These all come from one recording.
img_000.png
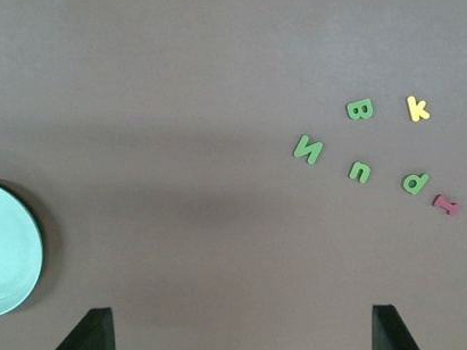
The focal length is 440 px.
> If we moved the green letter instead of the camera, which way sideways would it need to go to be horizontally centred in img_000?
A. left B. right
A
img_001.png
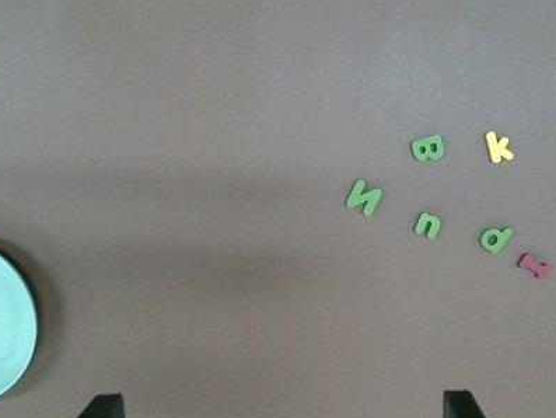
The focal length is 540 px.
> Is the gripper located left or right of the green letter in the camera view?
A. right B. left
B
